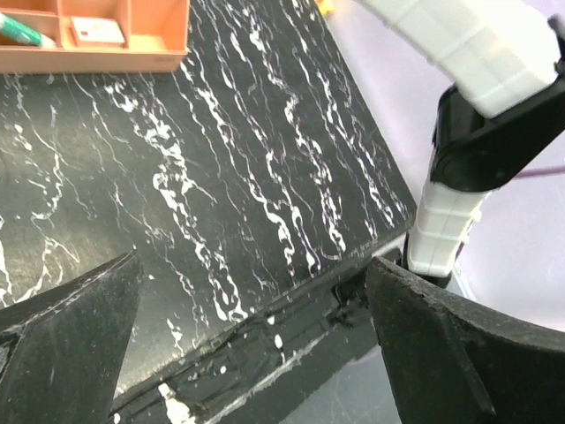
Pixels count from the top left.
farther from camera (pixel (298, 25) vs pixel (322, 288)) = Pixel (298, 25).
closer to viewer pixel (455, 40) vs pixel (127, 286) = Pixel (127, 286).
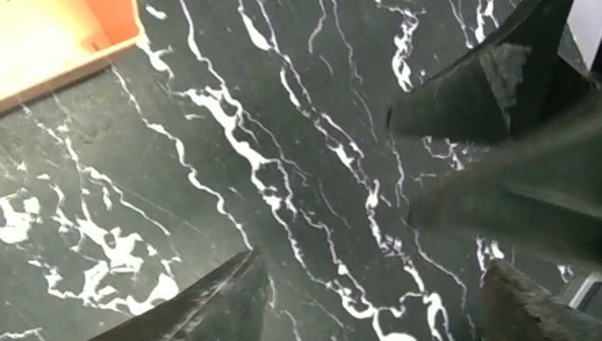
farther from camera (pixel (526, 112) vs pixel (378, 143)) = Pixel (378, 143).
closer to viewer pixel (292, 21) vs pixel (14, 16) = Pixel (14, 16).
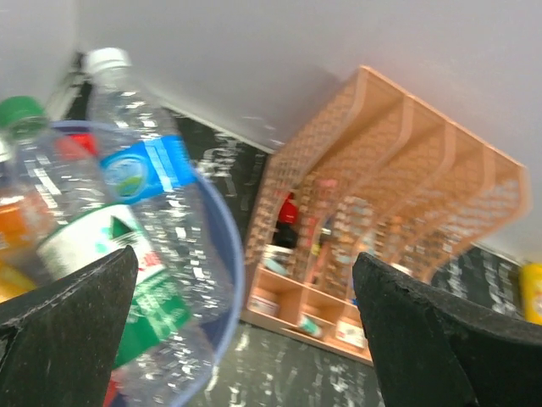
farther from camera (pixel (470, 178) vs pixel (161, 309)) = Pixel (470, 178).
